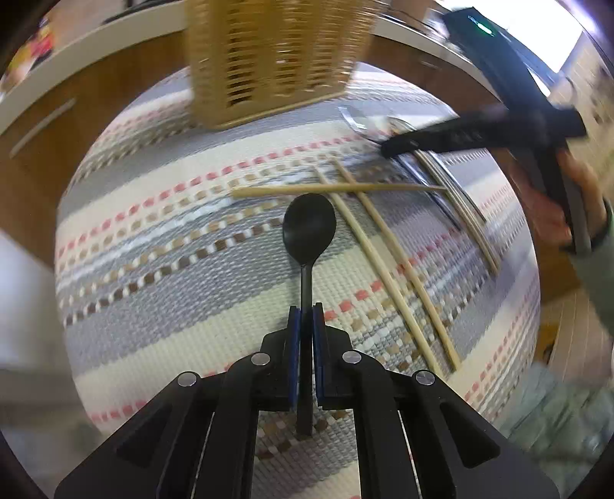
Query: Judge whether the black spoon at (309,227) lies more than 30 cm away from the camera.
Result: nope
Query: Camera-to-wicker basket at (276,58) range, in cm? Roughly is fine.
Result: The wicker basket at (276,58) sits about 15 cm away.
Query: Give me the range from the camera to the striped woven mat at (161,238). Answer in cm. Roughly is fine.
Result: It's 14 cm away.
Query: What's the z-distance of point (407,113) from the camera, in cm? Roughly is fine.
Result: Maybe 29 cm.
Query: Say the depth of point (266,238). Answer in cm. Roughly is fine.
Result: Maybe 16 cm.
Query: Say which is more distant from the camera: point (365,349) or point (387,282).
Result: The farther one is point (387,282).
Query: Can you estimate how far the wicker basket at (276,58) is from the striped woven mat at (161,238), in cm? Roughly is fine.
Result: It comes to 18 cm.
